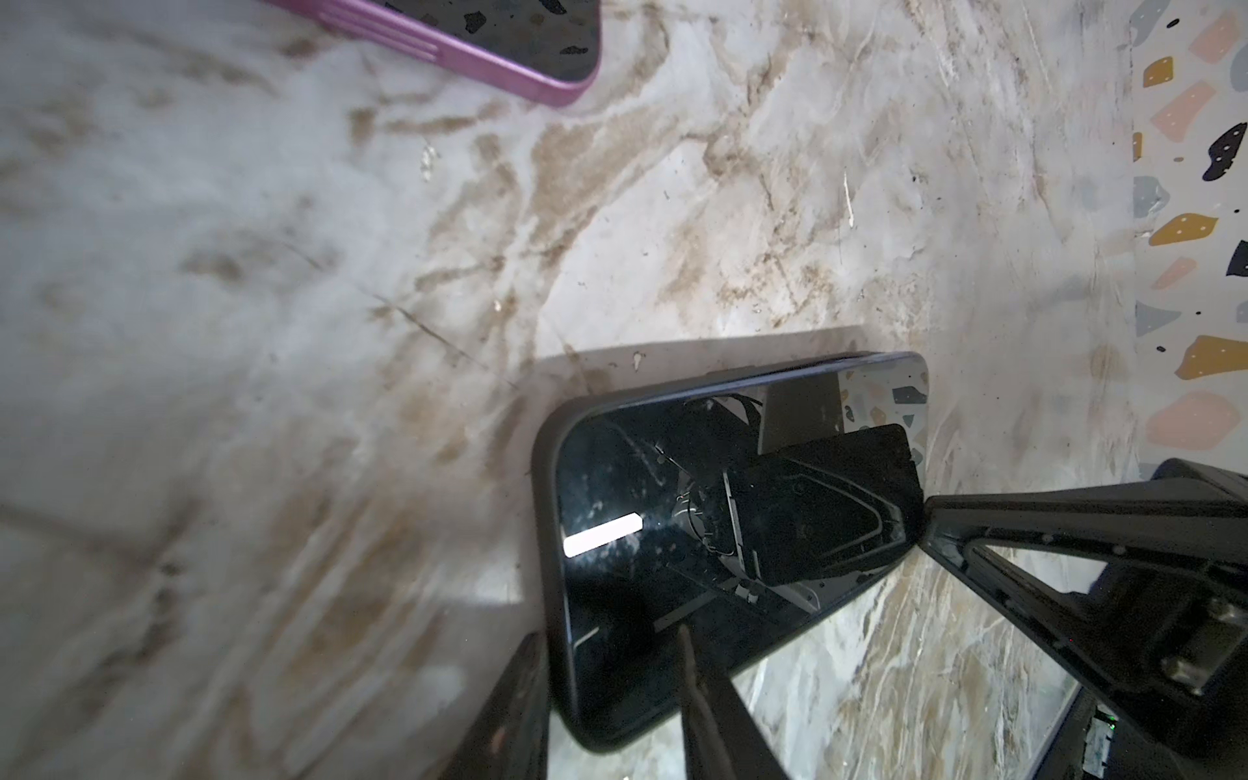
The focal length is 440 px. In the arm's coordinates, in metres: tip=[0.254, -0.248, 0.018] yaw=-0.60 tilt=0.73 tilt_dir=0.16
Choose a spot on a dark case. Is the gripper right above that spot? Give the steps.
Dark case: at (548, 541)
Spot straight below the gripper: (610, 663)
Offset right in the picture ≈ -0.013 m
Offset up in the picture ≈ 0.025 m
Picture right, in the arm's axes = (cos(yaw), sin(yaw)) = (cos(-0.60), sin(-0.60)) = (0.825, -0.565)
Picture up, in the arm's axes = (-sin(yaw), cos(yaw)) = (0.565, 0.825)
Move = offset right × picture right + offset up × picture up = -0.013 × (0.825, -0.565) + 0.025 × (0.565, 0.825) = (0.003, 0.028) m
Target = tip + move = (0.254, -0.248) + (0.003, 0.028) = (0.257, -0.220) m
Distance to move = √(0.003² + 0.028²) = 0.028 m
Lined up (within 0.02 m)? 0.028 ≥ 0.02, so no
